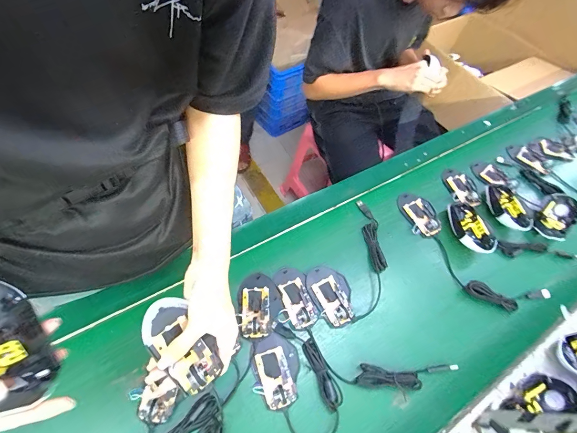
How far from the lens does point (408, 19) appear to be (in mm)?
808

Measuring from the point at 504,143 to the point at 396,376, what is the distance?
0.675 meters

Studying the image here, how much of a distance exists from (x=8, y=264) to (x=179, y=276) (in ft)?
0.775

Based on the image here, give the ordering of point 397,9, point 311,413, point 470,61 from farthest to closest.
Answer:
point 470,61 → point 397,9 → point 311,413

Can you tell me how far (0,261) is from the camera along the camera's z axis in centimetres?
32.8

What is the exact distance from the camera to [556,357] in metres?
0.506

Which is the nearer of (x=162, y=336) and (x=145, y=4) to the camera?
(x=145, y=4)

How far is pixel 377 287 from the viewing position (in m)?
0.557

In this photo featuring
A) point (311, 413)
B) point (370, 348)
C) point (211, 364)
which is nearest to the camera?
point (211, 364)

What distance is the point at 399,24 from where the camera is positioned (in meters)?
0.807

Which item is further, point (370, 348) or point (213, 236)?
point (370, 348)

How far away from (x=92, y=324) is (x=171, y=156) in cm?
30.2

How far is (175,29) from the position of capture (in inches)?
9.57

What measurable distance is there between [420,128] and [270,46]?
862 millimetres

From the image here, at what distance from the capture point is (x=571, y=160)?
0.762m

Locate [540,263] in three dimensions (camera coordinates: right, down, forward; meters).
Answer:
(0.506, 0.095, 0.608)

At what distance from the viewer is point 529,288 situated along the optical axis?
577 millimetres

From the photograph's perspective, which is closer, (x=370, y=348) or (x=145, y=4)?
(x=145, y=4)

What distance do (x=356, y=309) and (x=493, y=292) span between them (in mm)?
261

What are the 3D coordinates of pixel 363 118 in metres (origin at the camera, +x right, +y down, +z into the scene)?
(0.255, -0.334, 1.031)

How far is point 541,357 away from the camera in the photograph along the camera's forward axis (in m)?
0.516

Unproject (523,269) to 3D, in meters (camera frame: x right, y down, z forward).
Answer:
(0.466, 0.104, 0.602)

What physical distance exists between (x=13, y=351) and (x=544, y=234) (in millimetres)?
854
